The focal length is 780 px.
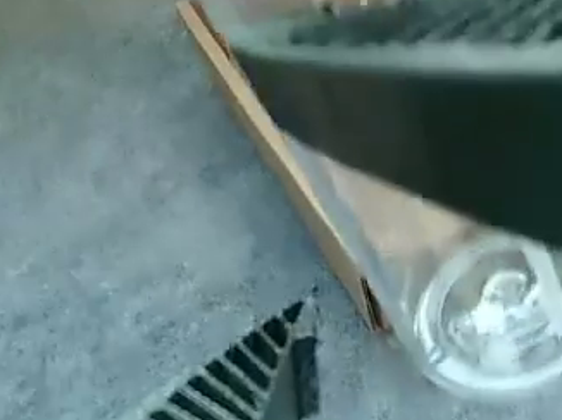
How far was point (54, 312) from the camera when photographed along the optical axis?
29.0 cm

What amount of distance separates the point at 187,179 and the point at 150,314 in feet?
0.19

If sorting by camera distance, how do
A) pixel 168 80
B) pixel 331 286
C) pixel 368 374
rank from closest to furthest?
pixel 368 374
pixel 331 286
pixel 168 80

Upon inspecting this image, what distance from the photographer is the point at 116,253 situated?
0.30 metres

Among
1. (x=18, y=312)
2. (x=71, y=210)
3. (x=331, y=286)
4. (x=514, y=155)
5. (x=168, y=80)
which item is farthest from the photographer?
(x=168, y=80)

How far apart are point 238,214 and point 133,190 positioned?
0.155ft

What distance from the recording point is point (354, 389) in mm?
248

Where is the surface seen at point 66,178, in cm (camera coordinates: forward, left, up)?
(32.7, 8.8, 1.3)

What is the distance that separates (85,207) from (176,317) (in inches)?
2.68

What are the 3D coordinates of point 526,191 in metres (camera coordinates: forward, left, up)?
(0.061, -0.020, 0.001)

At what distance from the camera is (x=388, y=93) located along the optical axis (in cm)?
6.9

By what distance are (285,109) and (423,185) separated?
0.02m

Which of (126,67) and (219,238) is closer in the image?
(219,238)

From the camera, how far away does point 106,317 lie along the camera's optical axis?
284mm

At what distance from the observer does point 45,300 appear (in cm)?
29.3

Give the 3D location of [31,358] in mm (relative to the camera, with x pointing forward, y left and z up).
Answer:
(280, 86, -52)

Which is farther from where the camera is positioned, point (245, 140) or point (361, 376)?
point (245, 140)

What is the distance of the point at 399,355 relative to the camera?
9.90 inches

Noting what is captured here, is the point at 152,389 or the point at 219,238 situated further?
the point at 219,238

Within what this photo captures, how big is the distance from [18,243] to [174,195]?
0.06 meters

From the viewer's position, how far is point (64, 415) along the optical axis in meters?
0.27

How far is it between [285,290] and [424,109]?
0.21 metres

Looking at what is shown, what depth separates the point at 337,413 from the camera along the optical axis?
0.24 m
